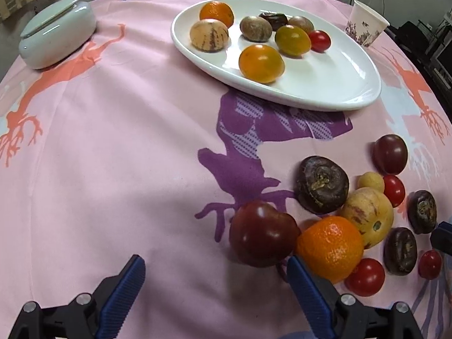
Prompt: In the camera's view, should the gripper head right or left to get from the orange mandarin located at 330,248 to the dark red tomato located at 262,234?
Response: left

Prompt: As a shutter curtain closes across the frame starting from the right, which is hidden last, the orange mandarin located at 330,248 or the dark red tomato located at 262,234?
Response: the dark red tomato

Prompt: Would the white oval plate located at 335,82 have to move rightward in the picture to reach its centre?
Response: no

